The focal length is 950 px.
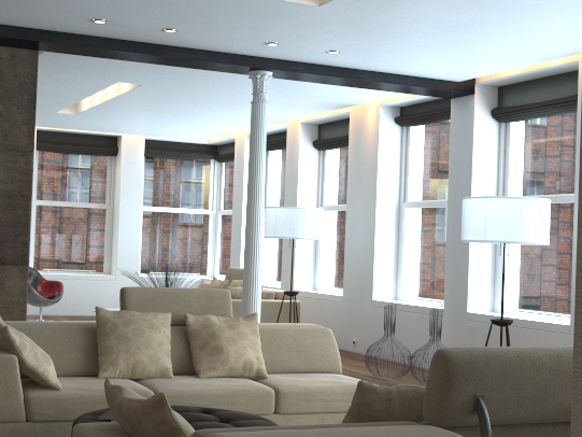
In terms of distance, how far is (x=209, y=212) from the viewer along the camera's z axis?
54.6 feet

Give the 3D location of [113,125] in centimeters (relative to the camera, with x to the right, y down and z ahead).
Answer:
(-269, -141, 1431)

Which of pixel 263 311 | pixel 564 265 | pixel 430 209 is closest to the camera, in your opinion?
pixel 564 265

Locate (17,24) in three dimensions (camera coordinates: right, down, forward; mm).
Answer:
(-2249, -1601, 7716)

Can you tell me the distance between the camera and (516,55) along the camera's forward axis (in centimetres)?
846

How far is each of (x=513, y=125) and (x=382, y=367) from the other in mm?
2900

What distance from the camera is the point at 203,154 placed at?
16502 mm

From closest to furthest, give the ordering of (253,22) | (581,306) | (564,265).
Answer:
(581,306) < (253,22) < (564,265)

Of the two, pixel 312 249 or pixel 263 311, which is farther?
pixel 312 249

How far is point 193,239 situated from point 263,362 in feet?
34.1

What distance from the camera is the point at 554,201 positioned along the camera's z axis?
928 cm

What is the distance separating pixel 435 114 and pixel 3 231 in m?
5.10

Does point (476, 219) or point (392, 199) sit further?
point (392, 199)

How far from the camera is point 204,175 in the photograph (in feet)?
54.7

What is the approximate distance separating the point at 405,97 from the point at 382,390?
26.7 feet

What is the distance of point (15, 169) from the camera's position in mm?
8197

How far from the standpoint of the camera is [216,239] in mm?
16648

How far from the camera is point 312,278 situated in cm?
1339

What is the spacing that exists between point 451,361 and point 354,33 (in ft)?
16.6

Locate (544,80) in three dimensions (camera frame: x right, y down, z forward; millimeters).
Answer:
(2432, -1330, 9421)

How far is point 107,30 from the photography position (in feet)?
25.8

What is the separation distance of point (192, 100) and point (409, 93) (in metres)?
2.92

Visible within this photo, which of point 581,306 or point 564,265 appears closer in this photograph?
point 581,306
